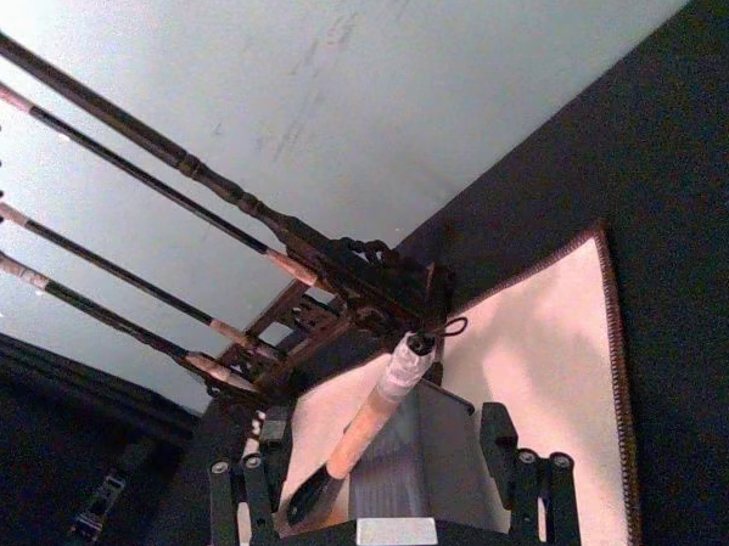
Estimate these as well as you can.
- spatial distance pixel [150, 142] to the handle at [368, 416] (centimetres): 20
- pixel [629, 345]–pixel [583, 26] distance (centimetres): 24
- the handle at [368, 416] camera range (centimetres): 21
